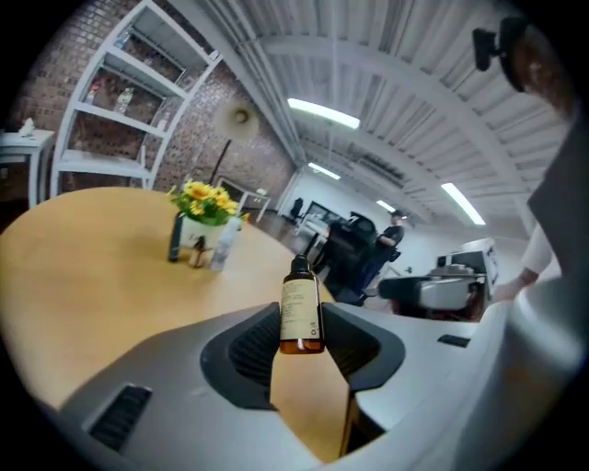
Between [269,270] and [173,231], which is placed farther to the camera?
[269,270]

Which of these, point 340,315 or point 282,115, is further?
point 282,115

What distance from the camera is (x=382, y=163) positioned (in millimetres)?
3145

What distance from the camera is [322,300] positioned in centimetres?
45.9

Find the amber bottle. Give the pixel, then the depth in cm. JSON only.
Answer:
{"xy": [301, 309], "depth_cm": 9.1}

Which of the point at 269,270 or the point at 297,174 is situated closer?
the point at 269,270

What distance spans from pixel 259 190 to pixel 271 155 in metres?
1.503

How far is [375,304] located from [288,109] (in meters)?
4.531

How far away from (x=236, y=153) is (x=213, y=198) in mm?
2992

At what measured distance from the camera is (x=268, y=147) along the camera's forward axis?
3450 mm

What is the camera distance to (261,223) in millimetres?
3856

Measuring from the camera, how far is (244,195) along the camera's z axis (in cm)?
251.0

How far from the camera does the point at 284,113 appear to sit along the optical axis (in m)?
2.546

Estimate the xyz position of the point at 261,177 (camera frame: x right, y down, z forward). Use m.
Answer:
(-1.099, -1.689, 4.035)

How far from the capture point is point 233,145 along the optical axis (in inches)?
94.65

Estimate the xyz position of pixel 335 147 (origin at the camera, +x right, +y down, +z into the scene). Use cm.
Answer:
(114.7, -255.6, 375.3)

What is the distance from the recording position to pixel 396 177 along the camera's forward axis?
330.2 cm

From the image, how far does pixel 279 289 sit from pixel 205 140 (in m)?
2.639
